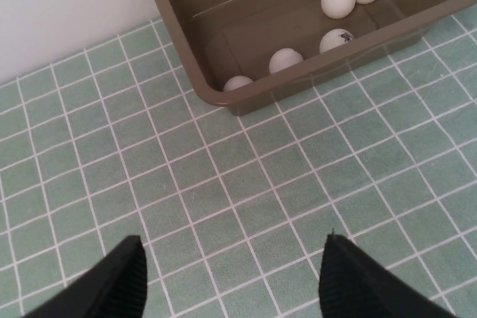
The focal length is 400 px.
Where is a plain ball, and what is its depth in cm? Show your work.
Location: (285, 58)
Opposite edges: (269, 64), (298, 52)
Apparent size = sqrt((298 - 269)^2 + (64 - 52)^2) = 31 px
True size ≈ 3.5 cm
Depth = focal length * true size / apparent size = 400 * 3.5 / 31 = 45.2 cm
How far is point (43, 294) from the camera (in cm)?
41.5
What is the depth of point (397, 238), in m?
0.392
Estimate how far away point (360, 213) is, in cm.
40.6
